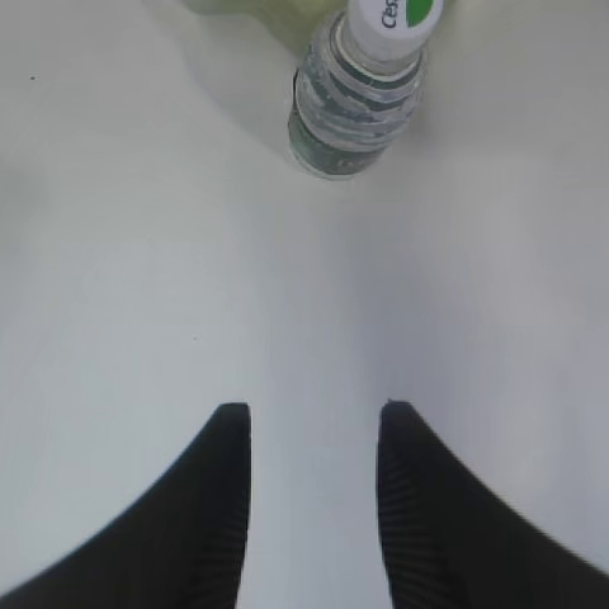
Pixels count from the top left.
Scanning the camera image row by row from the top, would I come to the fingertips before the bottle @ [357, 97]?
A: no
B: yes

A

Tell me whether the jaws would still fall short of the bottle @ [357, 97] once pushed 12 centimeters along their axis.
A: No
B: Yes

B

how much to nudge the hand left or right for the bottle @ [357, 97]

Right by 1.9 centimeters.

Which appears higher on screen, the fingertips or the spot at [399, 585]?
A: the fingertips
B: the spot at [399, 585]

A

